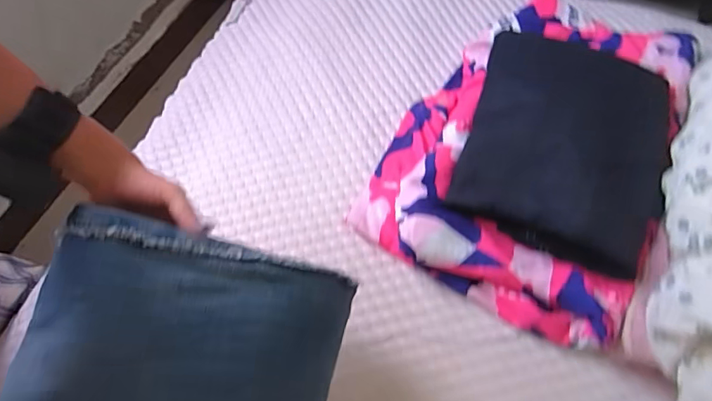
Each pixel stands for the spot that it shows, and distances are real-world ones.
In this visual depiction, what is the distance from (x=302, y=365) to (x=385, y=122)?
384mm

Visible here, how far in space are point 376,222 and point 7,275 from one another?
0.466 m

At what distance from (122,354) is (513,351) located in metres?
0.393

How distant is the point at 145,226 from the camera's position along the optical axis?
36.7 centimetres

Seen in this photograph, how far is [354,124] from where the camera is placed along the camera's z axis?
25.86 inches

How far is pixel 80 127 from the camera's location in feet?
1.273

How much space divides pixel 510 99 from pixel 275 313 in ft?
1.289

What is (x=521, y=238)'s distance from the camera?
53.8 centimetres

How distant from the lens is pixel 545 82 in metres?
0.572

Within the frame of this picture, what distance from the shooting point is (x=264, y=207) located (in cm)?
59.6

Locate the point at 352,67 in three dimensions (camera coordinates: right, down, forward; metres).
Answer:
(-0.005, -0.203, 0.706)

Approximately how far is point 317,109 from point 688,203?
18.15 inches

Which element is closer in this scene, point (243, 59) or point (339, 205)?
point (339, 205)

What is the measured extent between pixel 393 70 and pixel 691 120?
15.23 inches

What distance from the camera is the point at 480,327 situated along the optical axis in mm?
528

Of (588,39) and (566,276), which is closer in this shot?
(566,276)

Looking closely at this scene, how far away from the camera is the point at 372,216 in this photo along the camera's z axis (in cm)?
57.7

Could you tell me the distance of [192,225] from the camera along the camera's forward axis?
1.261 ft

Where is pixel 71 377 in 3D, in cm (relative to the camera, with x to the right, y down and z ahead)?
(-19.7, 12.2, 31.8)

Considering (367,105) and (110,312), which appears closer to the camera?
(110,312)

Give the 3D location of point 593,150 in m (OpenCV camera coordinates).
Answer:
(0.268, -0.057, 0.520)

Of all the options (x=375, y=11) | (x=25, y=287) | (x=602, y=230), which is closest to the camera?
(x=602, y=230)

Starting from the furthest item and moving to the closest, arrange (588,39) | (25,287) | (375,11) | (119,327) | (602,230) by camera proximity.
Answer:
(375,11)
(588,39)
(25,287)
(602,230)
(119,327)
